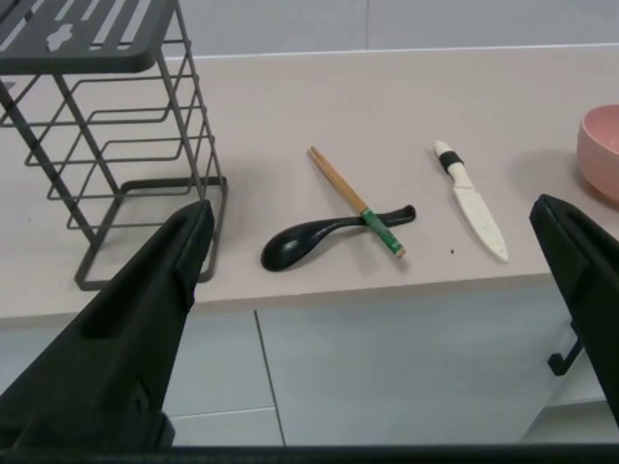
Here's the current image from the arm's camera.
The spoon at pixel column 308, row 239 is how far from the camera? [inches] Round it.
roughly 15 inches
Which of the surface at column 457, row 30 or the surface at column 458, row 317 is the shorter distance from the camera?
the surface at column 458, row 317
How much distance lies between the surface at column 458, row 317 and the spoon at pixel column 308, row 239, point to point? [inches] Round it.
roughly 7 inches
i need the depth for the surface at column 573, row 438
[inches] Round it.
roughly 33 inches
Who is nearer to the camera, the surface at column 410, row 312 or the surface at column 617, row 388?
the surface at column 617, row 388
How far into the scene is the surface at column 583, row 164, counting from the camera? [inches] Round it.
roughly 17 inches
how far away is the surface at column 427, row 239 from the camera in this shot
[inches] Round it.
roughly 16 inches
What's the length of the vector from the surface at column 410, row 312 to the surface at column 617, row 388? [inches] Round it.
roughly 13 inches
